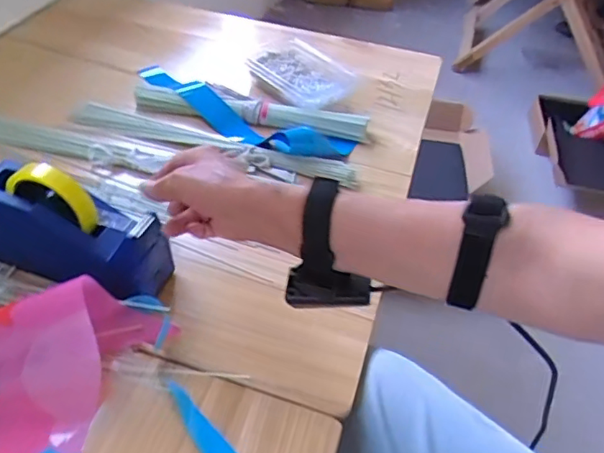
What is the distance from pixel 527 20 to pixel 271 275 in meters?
1.710

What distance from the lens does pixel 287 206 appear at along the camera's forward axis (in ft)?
1.413

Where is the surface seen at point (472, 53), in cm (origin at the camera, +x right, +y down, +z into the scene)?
(60.0, -60.9, 195.8)

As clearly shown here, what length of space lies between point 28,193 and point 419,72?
2.286 feet

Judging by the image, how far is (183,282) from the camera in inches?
23.72

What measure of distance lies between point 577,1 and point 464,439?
1980 millimetres

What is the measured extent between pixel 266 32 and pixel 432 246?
76.1cm

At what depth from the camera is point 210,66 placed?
3.228 ft

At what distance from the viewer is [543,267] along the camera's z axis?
32.5 centimetres

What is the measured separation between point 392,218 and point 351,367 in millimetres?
211

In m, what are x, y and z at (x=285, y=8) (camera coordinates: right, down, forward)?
(-0.073, -0.975, 2.448)

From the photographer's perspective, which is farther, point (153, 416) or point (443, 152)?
point (443, 152)

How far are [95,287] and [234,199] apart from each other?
0.619 ft

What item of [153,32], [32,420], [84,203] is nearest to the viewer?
[32,420]

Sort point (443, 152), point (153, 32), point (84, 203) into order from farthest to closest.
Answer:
point (443, 152), point (153, 32), point (84, 203)

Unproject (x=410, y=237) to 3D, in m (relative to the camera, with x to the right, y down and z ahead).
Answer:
(0.074, 0.008, 0.379)

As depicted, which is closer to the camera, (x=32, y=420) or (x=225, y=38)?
(x=32, y=420)

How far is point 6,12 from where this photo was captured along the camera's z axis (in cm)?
143.7

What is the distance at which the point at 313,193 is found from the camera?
1.372ft

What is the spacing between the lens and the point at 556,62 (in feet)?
6.834

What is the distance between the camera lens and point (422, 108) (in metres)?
0.898

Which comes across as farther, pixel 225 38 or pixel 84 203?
pixel 225 38

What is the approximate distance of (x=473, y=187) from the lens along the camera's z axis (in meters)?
1.423
